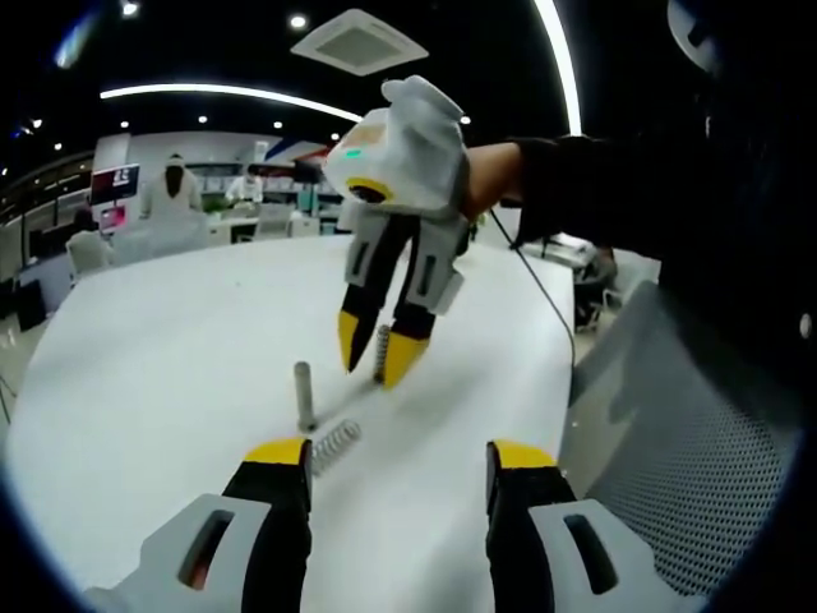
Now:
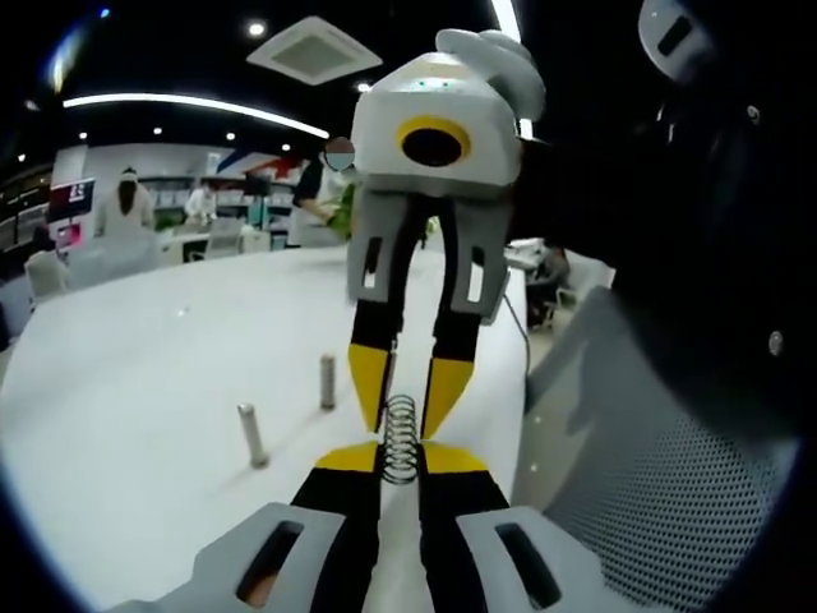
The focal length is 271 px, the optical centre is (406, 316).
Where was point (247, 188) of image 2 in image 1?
[296, 175]
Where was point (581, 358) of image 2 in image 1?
[627, 349]
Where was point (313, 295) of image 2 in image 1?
hidden
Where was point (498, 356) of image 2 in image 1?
[546, 346]
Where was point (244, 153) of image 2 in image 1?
[292, 142]
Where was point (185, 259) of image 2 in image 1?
[233, 241]
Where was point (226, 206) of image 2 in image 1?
[275, 192]
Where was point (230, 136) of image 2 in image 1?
[277, 124]
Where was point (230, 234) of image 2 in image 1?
[279, 219]
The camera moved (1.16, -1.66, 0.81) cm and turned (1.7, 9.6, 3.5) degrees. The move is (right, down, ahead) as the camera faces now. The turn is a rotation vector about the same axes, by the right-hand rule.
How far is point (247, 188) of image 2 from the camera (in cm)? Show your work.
Same point in image 1: (296, 175)
Lens distortion: too large to triangulate
Estimated depth ≈ 364.9 cm
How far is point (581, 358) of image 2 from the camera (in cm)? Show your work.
Same point in image 1: (627, 349)
Lens distortion: too large to triangulate
Estimated depth ≈ 25.5 cm
